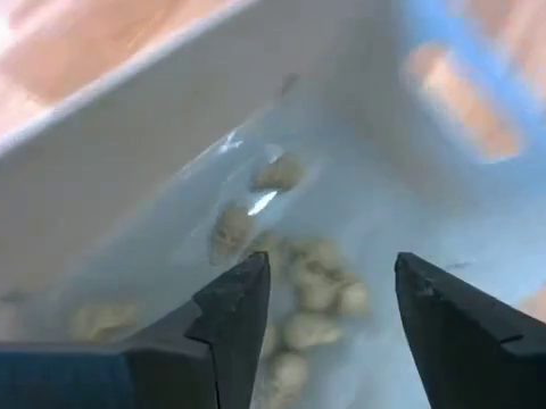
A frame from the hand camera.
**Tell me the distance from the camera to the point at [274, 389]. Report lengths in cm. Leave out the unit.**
15.3

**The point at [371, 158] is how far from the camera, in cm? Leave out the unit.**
18.9

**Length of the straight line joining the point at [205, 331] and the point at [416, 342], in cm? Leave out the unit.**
5.4

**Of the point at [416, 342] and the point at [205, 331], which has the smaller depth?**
point at [205, 331]

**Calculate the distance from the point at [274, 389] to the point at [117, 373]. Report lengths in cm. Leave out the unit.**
13.3

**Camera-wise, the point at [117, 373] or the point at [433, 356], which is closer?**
point at [117, 373]

